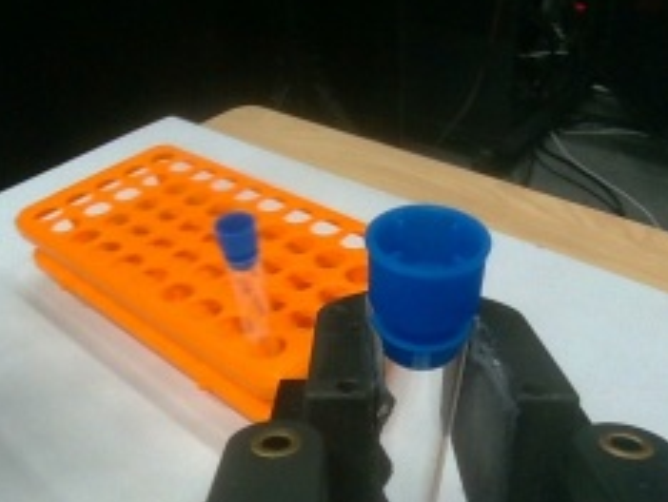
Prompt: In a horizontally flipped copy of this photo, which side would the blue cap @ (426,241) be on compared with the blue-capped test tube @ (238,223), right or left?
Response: left

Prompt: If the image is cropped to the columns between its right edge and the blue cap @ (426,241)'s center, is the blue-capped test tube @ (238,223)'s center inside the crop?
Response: no

